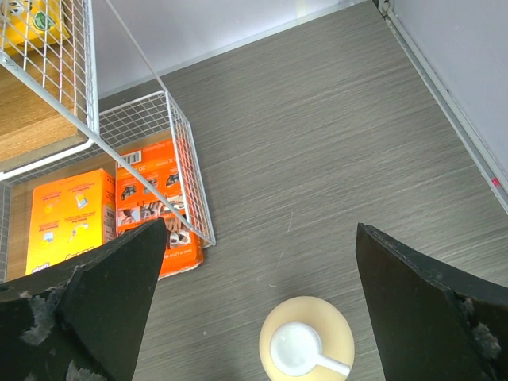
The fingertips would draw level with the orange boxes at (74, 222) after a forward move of 15.7 centimetres.
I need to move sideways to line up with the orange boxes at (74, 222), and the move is 23.6 centimetres to the left.
